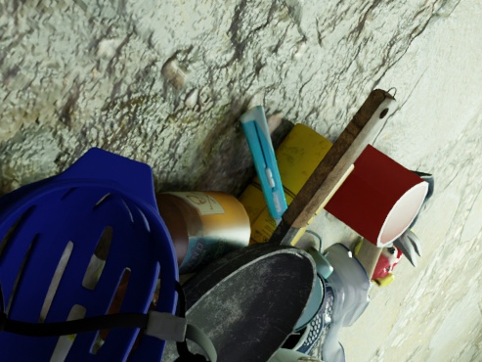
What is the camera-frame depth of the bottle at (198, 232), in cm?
71.6
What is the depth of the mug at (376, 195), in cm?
98.5
